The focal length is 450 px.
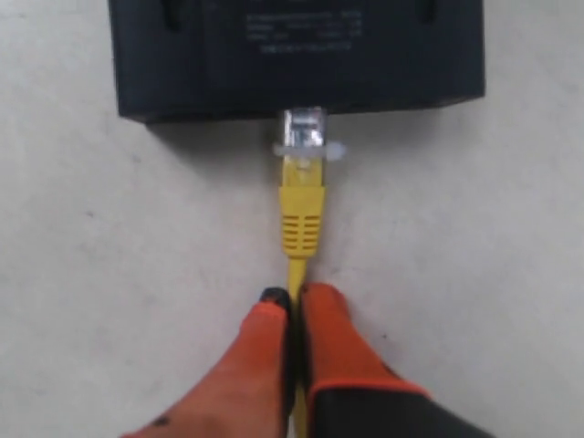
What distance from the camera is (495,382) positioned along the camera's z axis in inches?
5.31

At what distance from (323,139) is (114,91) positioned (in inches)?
2.22

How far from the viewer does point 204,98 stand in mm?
98

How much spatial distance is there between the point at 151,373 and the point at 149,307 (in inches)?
0.73

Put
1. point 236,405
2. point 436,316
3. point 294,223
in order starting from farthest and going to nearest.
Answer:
point 436,316 → point 294,223 → point 236,405

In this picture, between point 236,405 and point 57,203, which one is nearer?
point 236,405

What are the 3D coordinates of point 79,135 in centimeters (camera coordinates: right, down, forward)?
(-5.5, -1.7, 11.8)

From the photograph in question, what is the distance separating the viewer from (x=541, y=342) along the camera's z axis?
0.136m

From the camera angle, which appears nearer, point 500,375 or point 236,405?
point 236,405

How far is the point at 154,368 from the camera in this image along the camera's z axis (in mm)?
124

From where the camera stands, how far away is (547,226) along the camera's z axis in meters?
0.133

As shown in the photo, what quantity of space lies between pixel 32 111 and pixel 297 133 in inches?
2.70

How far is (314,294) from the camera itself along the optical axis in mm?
109

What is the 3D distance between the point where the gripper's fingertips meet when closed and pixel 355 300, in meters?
0.020

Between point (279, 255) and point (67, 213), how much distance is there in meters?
0.057

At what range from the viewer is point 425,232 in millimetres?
129

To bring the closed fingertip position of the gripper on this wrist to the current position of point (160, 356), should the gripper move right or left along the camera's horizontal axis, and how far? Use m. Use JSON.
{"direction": "left", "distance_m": 0.037}

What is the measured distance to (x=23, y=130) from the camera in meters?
0.116

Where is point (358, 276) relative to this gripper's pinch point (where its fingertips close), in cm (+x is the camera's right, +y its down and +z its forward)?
(1.8, -1.2, 0.8)

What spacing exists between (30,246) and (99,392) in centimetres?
4.3

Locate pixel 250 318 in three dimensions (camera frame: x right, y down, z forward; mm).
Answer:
(-9, 26, 98)

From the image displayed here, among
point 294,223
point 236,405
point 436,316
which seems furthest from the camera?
point 436,316

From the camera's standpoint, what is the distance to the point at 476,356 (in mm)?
134

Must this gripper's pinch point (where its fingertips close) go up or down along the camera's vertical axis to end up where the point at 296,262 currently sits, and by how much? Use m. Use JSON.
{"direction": "up", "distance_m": 0.018}

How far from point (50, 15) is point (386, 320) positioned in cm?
12.1

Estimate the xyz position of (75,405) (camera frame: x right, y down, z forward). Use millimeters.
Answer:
(-58, 55, 122)
